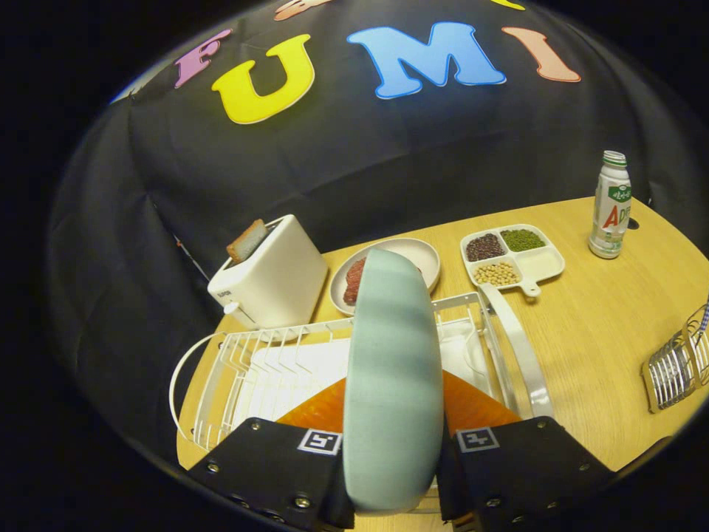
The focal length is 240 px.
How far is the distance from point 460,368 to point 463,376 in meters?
0.012

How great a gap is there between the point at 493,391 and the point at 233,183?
2.660ft

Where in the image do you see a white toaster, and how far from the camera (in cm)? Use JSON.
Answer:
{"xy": [269, 277], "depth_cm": 34.6}

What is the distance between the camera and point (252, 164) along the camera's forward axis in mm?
595

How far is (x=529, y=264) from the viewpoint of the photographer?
295 millimetres

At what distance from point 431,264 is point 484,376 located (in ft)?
0.768

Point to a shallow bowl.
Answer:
(410, 255)

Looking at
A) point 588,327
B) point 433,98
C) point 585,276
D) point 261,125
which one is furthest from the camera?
point 261,125

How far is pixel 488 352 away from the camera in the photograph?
8.93 inches

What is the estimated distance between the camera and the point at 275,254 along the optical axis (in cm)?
37.0

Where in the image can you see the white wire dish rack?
(255, 369)

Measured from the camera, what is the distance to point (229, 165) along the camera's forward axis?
1.969 ft

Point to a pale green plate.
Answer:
(391, 369)

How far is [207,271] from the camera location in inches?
34.02

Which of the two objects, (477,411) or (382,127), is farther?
(382,127)

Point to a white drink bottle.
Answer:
(611, 207)

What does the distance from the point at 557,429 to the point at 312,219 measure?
699 mm

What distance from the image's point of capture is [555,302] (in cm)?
24.0

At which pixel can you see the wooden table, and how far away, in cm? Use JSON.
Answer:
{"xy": [587, 332], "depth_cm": 17.8}

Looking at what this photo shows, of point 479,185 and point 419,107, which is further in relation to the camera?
point 479,185

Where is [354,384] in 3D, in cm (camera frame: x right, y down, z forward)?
(-0.2, 4.3, 6.9)

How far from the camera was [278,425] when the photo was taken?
0.232 feet

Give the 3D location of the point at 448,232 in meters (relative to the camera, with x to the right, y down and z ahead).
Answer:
(0.198, -0.085, 0.484)
